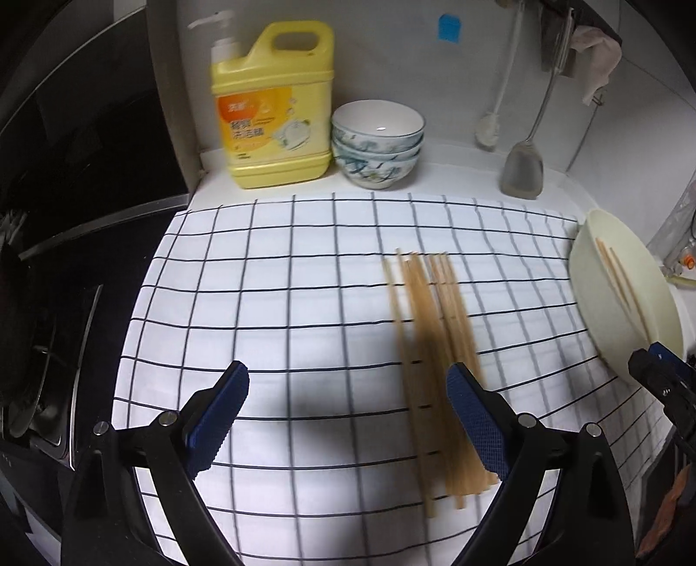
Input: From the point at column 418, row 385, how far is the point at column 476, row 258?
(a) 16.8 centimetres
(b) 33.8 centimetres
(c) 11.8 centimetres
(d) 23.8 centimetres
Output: a
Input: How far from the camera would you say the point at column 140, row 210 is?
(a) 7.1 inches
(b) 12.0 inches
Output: b
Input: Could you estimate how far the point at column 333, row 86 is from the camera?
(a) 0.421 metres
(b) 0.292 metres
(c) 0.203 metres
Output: b
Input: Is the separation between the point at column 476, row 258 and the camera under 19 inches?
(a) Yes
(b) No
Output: a
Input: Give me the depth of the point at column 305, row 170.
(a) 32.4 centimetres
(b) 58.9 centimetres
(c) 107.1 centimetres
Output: a
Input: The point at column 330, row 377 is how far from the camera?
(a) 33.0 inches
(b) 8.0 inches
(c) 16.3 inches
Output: b
